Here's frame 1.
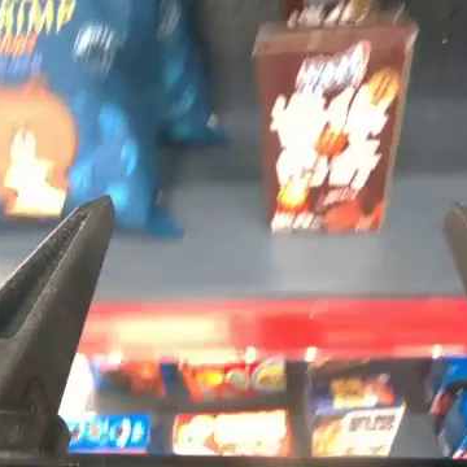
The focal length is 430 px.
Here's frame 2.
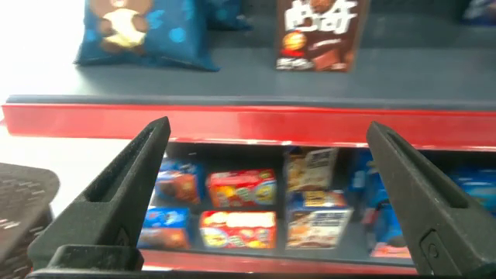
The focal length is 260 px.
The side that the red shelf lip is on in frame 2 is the right.
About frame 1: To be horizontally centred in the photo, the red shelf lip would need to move left.
